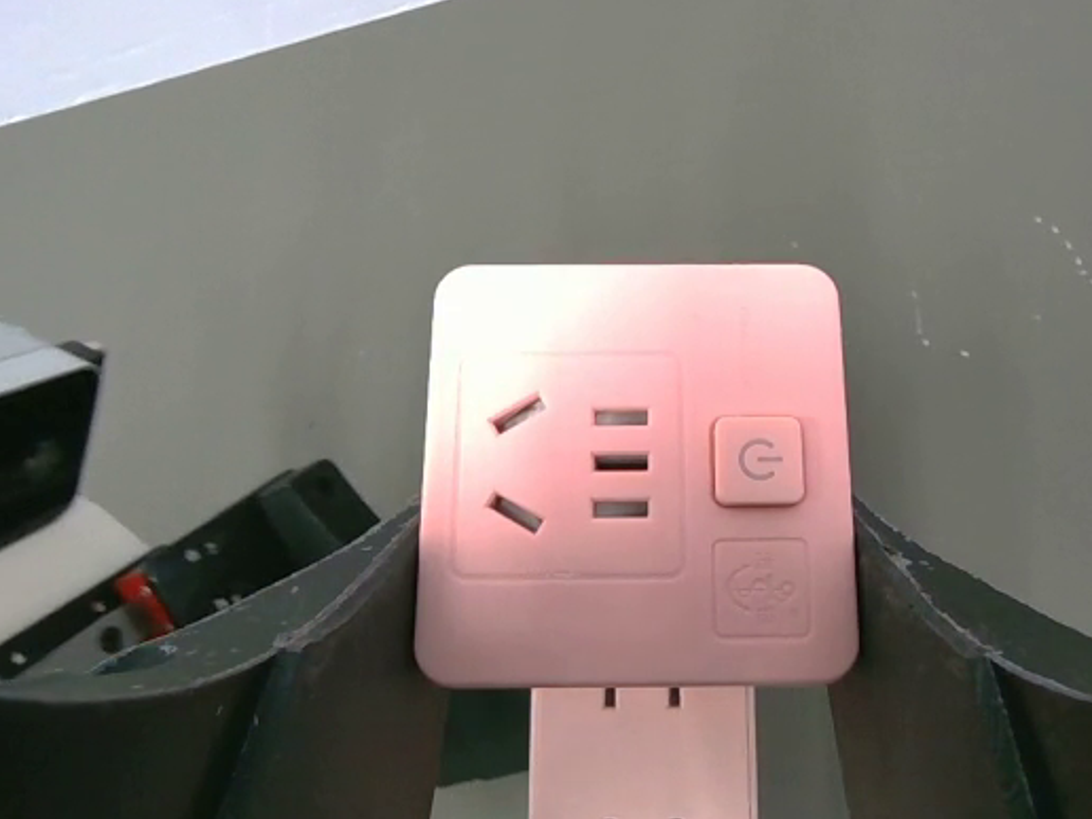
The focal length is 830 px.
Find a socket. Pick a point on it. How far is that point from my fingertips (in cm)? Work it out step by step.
Where the fingertips would meet: at (643, 502), depth ~ 14.9 cm
Socket: at (644, 769), depth ~ 15.0 cm
Forward = object depth - fingertip depth = 15.0 - 14.9 = 0.1 cm
Right of the fingertips ~ 0.0 cm
Down from the fingertips ~ 4.9 cm
Straight-line distance = sqrt(forward**2 + right**2 + down**2) = sqrt(0.1**2 + 0.0**2 + 4.9**2) = 4.9 cm
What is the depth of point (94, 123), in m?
0.44
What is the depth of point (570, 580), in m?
0.11
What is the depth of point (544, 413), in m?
0.12
